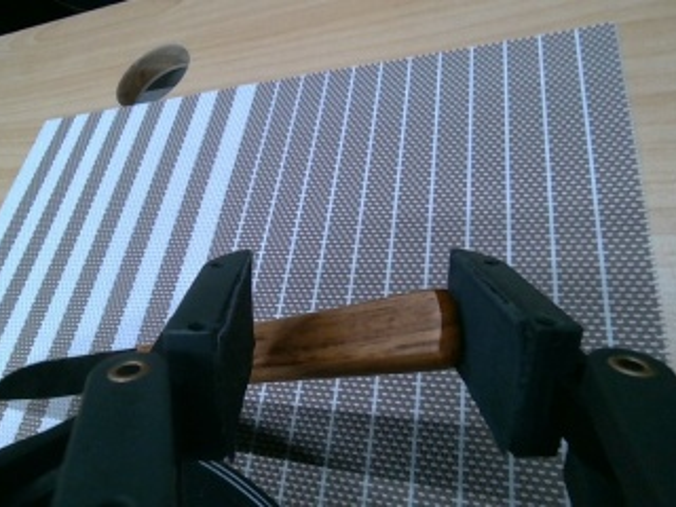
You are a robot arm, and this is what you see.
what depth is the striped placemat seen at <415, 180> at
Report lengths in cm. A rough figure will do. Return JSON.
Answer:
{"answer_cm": 17}
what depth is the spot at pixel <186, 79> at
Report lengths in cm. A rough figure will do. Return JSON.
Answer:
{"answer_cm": 25}
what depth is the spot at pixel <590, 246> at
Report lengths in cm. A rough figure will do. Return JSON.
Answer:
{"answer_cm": 14}
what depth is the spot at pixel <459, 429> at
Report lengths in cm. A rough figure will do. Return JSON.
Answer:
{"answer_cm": 13}
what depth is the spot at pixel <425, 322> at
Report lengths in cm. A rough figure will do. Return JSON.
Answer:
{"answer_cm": 9}
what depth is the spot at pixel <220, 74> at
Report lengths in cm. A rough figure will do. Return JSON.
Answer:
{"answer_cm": 24}
